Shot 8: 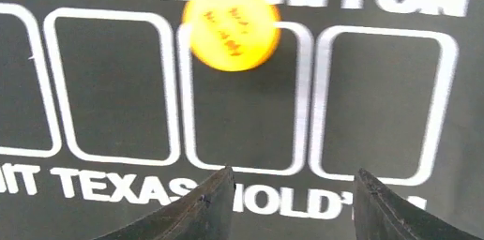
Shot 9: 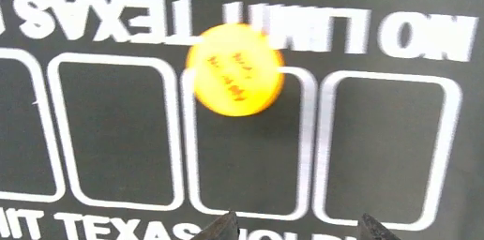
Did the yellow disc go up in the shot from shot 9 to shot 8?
Yes.

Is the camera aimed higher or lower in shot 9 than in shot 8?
Higher.

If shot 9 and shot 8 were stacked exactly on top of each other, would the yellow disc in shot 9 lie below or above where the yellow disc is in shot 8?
Below.

